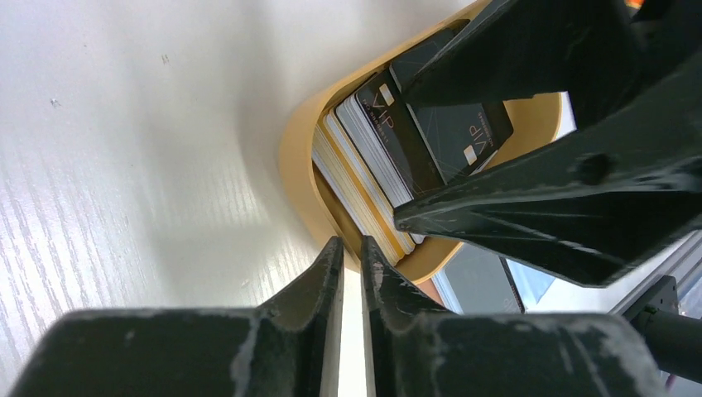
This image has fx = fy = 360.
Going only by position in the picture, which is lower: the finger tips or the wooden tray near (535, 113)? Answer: the finger tips
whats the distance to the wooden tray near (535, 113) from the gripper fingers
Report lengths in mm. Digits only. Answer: 165
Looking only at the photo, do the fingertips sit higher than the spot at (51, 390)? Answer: yes
